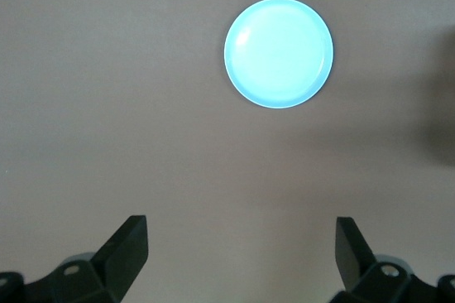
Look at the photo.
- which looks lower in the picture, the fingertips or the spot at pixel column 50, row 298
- the spot at pixel column 50, row 298
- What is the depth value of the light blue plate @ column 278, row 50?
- 561 millimetres
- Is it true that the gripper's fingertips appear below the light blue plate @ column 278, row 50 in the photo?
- yes
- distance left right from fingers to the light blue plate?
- right by 39 millimetres
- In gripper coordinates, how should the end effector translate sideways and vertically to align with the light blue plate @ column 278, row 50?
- right by 39 millimetres; up by 138 millimetres
